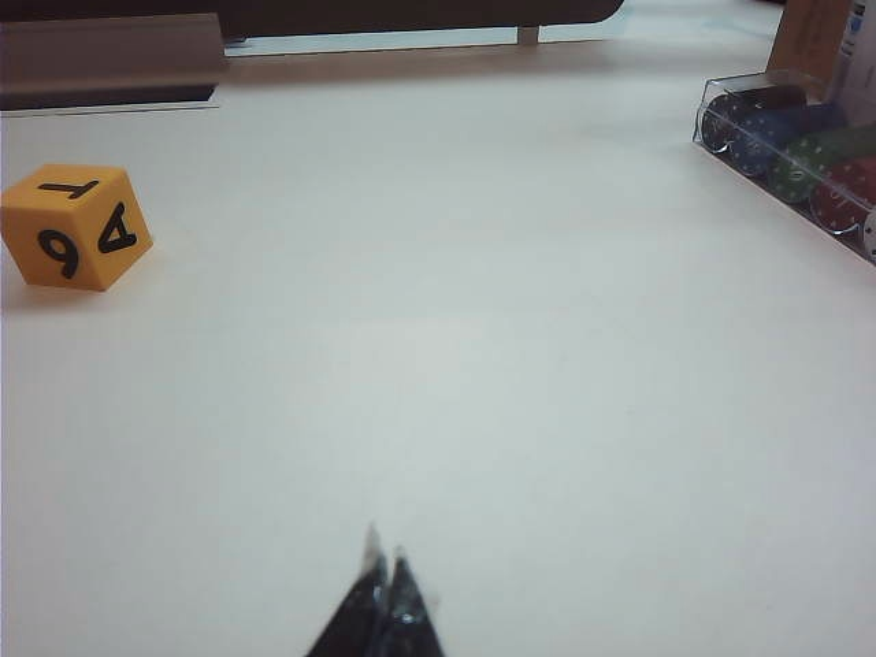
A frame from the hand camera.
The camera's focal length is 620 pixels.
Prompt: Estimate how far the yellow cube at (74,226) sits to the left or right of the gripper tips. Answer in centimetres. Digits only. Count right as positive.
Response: -18.7

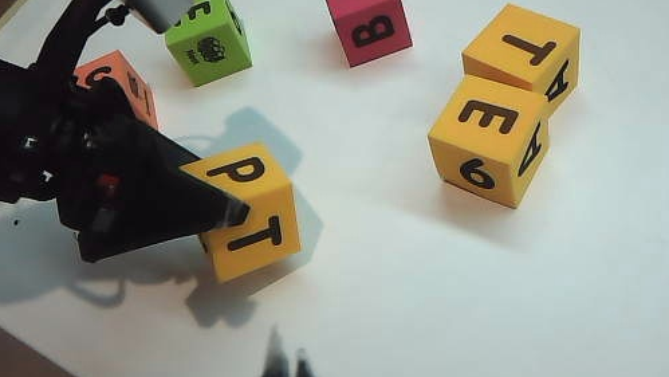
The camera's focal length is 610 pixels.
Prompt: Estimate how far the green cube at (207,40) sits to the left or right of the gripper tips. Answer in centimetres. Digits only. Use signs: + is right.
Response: -10.6

